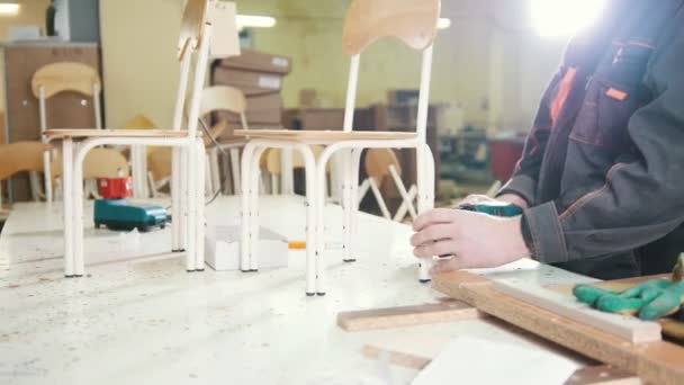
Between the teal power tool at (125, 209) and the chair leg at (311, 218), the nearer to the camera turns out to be the chair leg.
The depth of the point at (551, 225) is 1.6 meters.
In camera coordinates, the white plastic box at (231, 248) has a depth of 1.9 meters.
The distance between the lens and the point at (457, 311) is 1.6 meters.
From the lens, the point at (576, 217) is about 1.6 meters away.
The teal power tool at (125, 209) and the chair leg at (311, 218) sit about 0.9 meters from each other.
